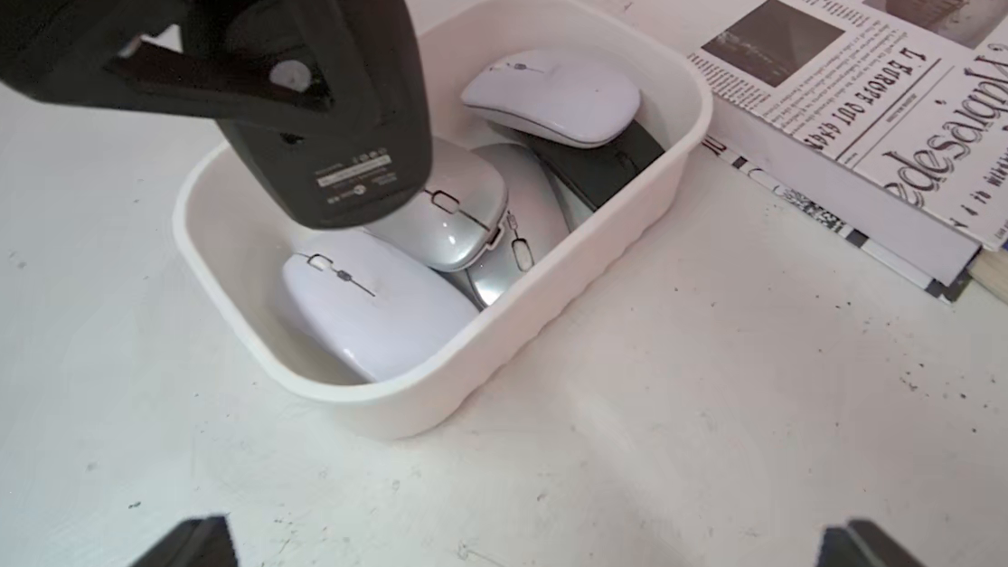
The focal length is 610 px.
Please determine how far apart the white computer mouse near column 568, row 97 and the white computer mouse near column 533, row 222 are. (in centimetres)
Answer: 7.4
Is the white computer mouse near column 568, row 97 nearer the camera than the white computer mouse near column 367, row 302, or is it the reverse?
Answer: white computer mouse near column 367, row 302
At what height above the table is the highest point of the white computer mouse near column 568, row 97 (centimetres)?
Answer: 4.5
